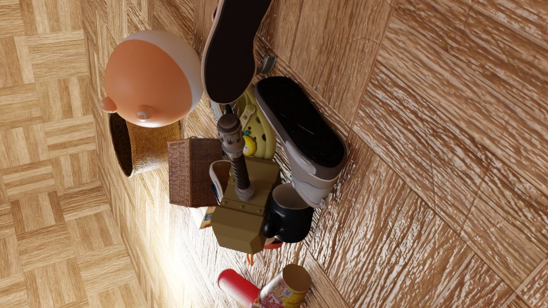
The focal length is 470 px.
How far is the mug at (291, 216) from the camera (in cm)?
92.7
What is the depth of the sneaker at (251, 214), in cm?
112.2
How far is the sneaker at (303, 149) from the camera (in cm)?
88.2
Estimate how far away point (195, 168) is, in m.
1.232
